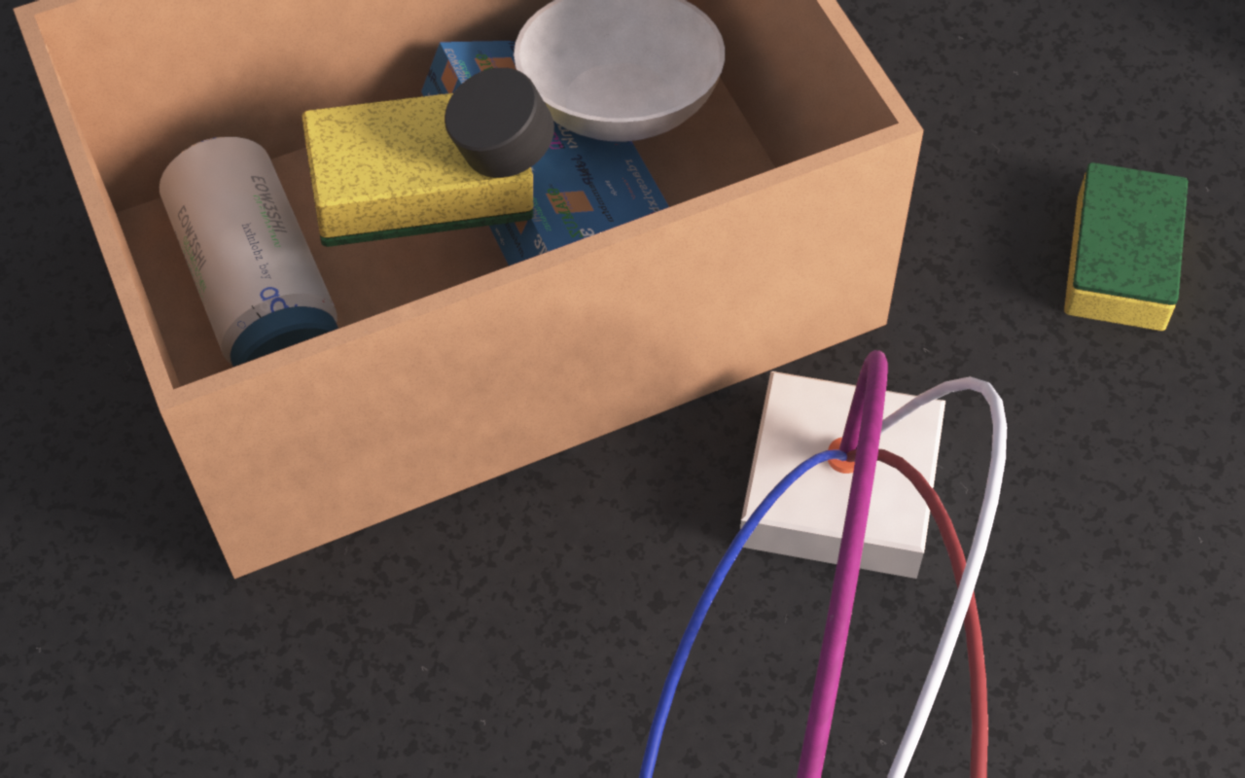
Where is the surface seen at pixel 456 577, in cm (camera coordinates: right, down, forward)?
(-8.6, 9.7, 96.8)

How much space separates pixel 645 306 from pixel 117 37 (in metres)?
0.316

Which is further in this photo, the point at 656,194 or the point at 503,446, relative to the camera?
the point at 656,194

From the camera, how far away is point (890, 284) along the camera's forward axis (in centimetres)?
100.9

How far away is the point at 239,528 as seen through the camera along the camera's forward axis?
0.931 metres

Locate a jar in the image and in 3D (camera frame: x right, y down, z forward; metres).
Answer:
(245, 249), at (-0.200, -0.074, 0.995)

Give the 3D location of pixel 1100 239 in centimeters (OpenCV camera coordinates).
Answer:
(26.3, -8.2, 103.3)

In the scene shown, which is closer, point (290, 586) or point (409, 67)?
point (290, 586)

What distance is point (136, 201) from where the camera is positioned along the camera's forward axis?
1089 millimetres

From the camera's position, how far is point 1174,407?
3.325 ft

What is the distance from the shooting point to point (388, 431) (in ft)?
3.005

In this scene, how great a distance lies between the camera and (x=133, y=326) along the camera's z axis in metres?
0.847

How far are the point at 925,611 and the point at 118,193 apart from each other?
513mm

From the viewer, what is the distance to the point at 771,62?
103.9cm

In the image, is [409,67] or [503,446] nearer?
[503,446]

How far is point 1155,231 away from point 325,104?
476mm

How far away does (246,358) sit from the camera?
977mm

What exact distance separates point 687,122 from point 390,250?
0.194 meters
